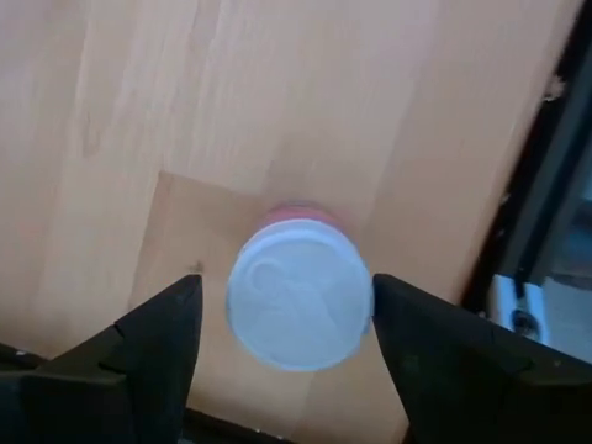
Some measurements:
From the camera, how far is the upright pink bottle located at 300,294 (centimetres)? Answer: 9.7 cm
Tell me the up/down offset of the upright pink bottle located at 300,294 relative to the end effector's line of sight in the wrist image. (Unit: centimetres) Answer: Up 0.7 cm
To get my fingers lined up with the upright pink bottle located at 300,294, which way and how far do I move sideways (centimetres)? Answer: Right 0.3 cm
